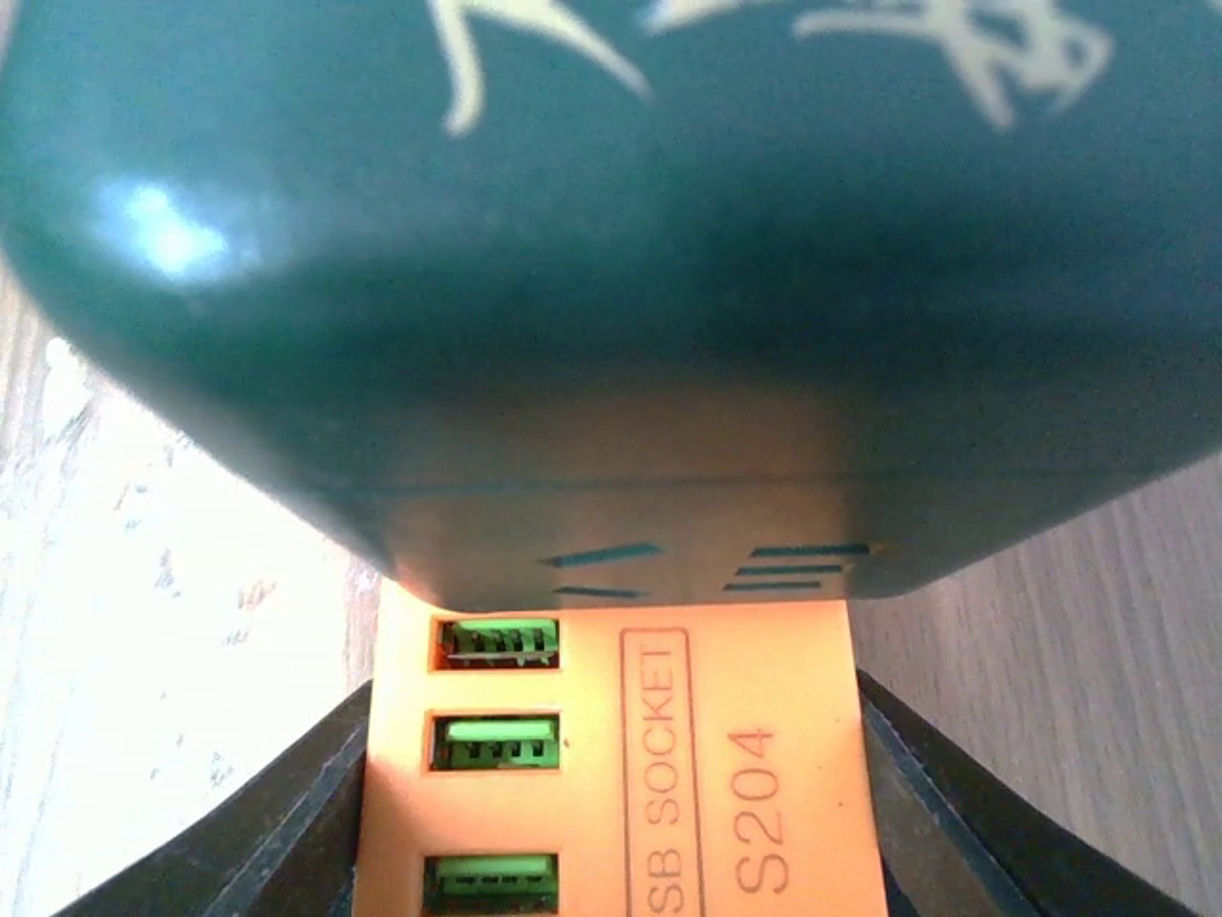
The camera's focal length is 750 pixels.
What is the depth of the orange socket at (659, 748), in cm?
8.0
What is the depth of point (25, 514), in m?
0.121
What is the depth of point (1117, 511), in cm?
12.4
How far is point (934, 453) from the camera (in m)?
0.046
